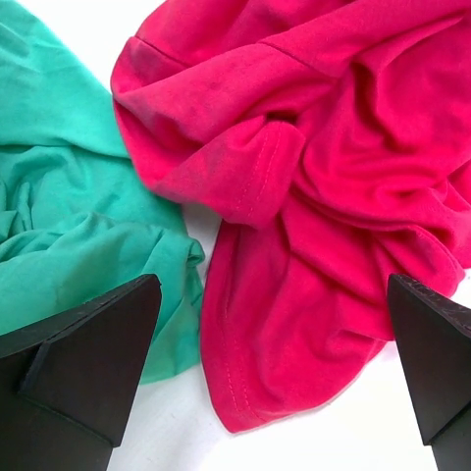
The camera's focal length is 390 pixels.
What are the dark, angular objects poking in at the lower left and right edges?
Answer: They appear to be the jaws of the gripper.
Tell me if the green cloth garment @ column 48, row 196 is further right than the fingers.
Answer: no
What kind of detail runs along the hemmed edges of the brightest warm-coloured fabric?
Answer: Lines of stitching run along its hemmed edges.
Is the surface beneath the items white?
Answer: Yes, it is.
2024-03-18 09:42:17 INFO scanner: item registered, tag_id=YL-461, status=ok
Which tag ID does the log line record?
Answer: YL-461
